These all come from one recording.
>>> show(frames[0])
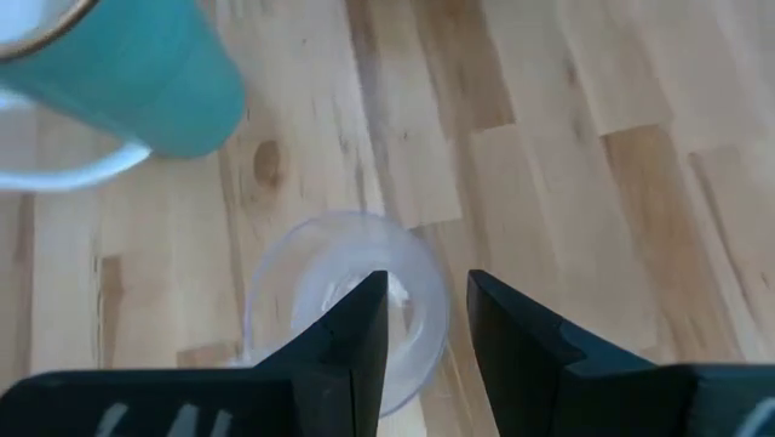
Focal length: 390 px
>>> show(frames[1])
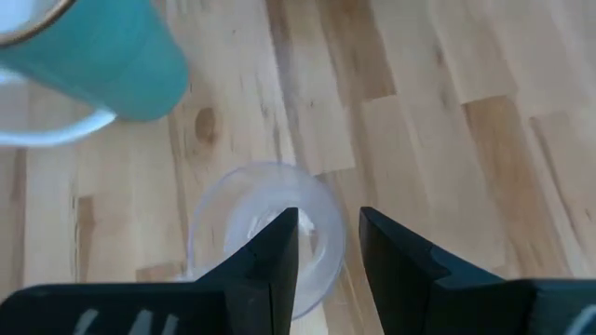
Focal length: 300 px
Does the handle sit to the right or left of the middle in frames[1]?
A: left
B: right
A
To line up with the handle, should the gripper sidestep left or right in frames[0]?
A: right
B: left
B
